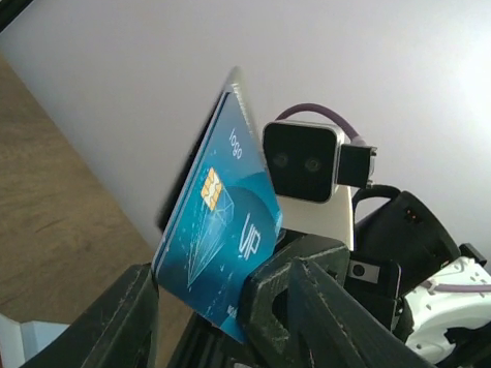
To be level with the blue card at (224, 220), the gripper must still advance 3 cm.
